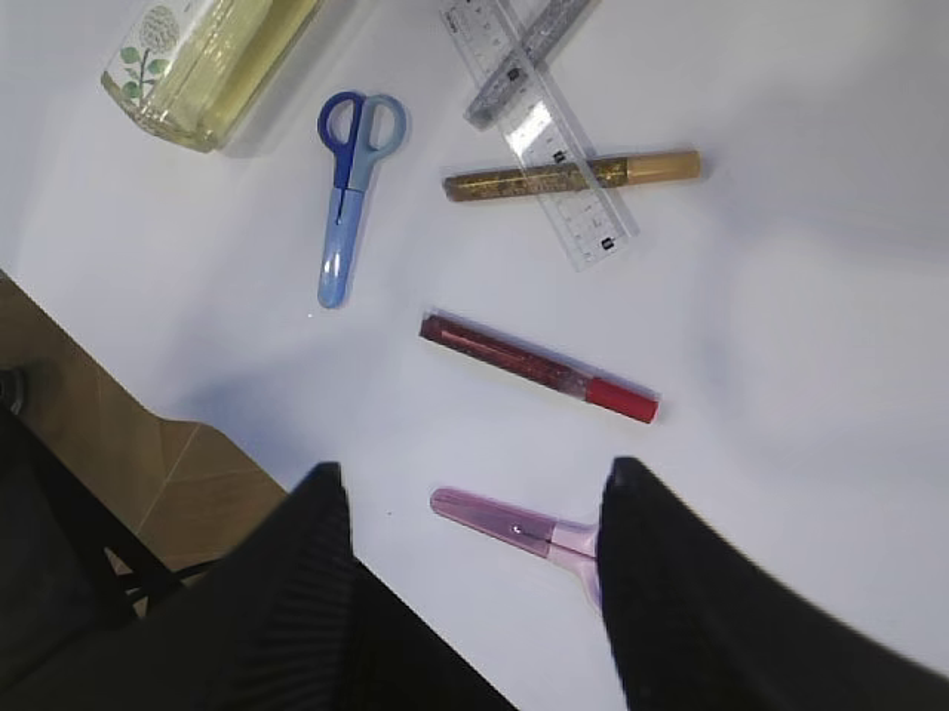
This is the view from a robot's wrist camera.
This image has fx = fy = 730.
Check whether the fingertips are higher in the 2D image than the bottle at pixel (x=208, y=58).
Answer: No.
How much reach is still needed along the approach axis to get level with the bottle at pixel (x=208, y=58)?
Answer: 338 mm.
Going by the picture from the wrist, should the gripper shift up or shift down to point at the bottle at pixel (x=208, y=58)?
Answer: Up.
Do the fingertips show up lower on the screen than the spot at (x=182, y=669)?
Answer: No.
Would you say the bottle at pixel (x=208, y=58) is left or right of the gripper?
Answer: Left.
